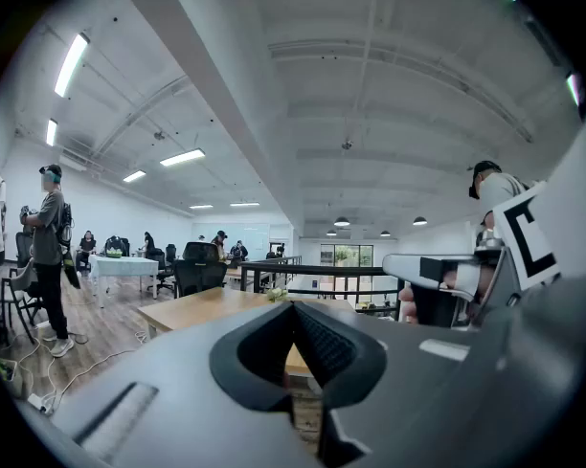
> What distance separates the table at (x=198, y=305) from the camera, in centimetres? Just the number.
79.4
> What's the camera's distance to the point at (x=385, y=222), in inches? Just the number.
273.1
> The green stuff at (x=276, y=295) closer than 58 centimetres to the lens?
no
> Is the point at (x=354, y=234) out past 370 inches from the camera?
no
